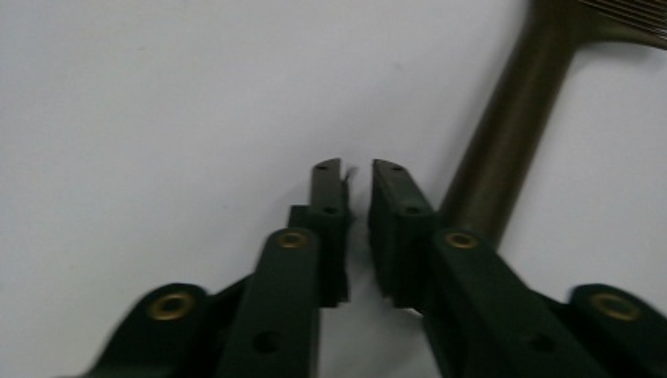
**Question:** What is the distance between the camera and pixel 46,312? No need to be exact.
**Answer:** I'd say 0.12 m.

**Question:** I'd like the distance from the camera to pixel 650,301. No need to be exact.
**Answer:** Somewhere near 0.10 m.

**Question:** Compare pixel 414,115 with pixel 535,322: which one is closer to the camera?
**Answer:** pixel 535,322

